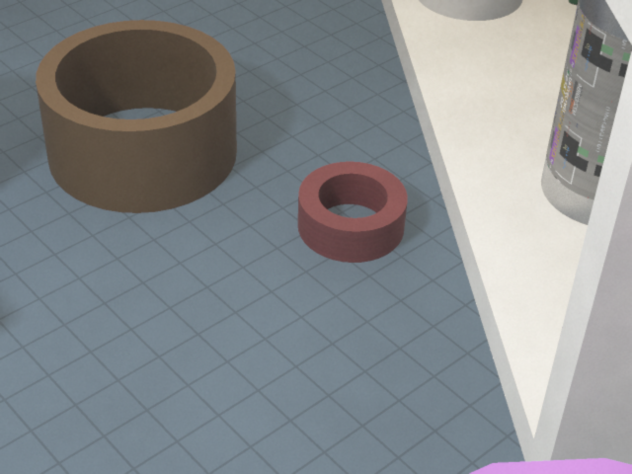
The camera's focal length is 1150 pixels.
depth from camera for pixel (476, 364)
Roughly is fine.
48 centimetres.

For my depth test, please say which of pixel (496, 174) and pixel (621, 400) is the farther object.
Pixel (496, 174).

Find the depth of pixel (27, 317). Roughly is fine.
49 centimetres.

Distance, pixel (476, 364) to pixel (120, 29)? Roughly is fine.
25 centimetres.

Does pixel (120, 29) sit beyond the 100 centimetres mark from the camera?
Nope.

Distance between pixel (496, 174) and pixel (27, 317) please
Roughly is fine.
23 centimetres.

